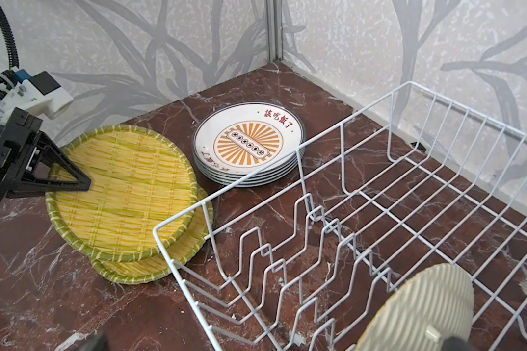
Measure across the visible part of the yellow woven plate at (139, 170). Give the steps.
Actual size ≈ 17.3 cm
Opposite edges: (75, 248), (159, 134)
Size in the image = √((159 - 75)² + (248 - 134)²) = 142 px
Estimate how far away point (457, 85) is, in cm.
53.9
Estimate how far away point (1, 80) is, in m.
0.375
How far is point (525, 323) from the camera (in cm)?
37.9
